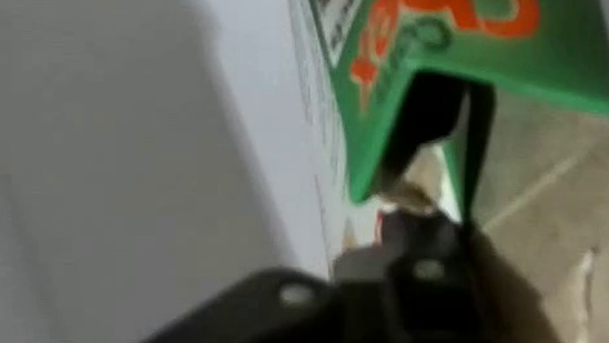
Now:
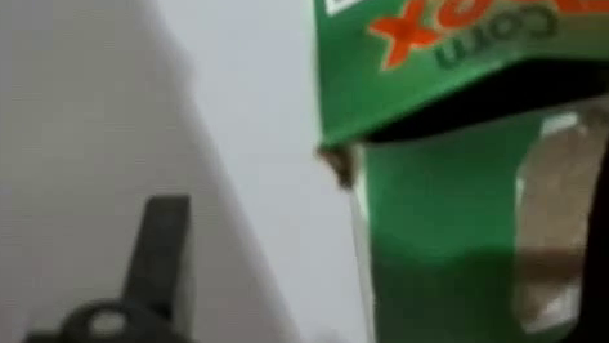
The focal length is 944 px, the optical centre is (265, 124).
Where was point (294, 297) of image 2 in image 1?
[301, 244]
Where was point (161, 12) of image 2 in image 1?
out of view
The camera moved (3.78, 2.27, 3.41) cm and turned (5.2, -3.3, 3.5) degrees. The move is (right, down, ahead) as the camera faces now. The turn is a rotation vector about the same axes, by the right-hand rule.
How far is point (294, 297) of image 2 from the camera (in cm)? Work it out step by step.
Same point in image 1: (301, 244)
Lens distortion: small
Without the rotation = (301, 244) rotated by (-5.2, 3.3, -3.5) degrees = (367, 329)
Shift in x = 367 - 294 = 73 px
Pixels from centre = 367 - 265 = 102 px
Depth = (focal length * move right - pixels from centre * move ahead) / shift = (944 * 3.78 - 102 * 3.41) / 73 = (3568.32 - 347.82) / 73 = 3220.5 / 73 = 44.1 cm
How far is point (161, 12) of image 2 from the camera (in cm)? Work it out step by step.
Same point in image 1: out of view, so can't triangulate
Estimated depth: about 47.5 cm
